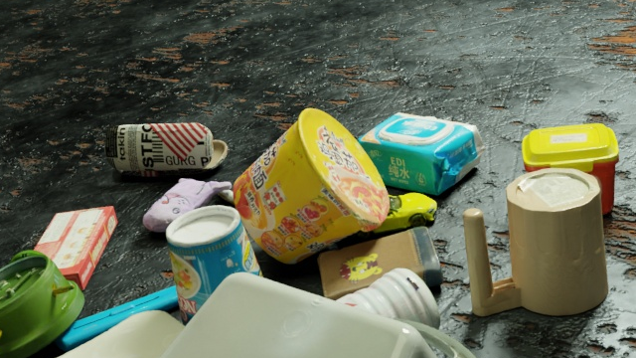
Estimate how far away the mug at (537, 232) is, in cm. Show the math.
Opposite edges: (542, 168), (543, 315)
True size: about 12.8 cm
Apparent size = sqrt((543 - 542)^2 + (315 - 168)^2) = 147 px
Focal length: about 910 px
Depth = focal length * true size / apparent size = 910 * 12.8 / 147 = 79.2 cm
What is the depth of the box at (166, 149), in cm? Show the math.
Opposite edges: (105, 151), (227, 147)
True size: about 16.3 cm
Apparent size = sqrt((227 - 105)^2 + (151 - 147)^2) = 122 px
Depth = focal length * true size / apparent size = 910 * 16.3 / 122 = 121.6 cm
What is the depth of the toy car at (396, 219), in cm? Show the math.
Opposite edges: (358, 235), (434, 222)
True size: about 8.3 cm
Apparent size = sqrt((434 - 358)^2 + (235 - 222)^2) = 77 px
Depth = focal length * true size / apparent size = 910 * 8.3 / 77 = 98.1 cm
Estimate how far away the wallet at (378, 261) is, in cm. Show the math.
Opposite edges: (320, 278), (439, 258)
True size: about 11.6 cm
Apparent size = sqrt((439 - 320)^2 + (278 - 258)^2) = 121 px
Depth = focal length * true size / apparent size = 910 * 11.6 / 121 = 87.2 cm
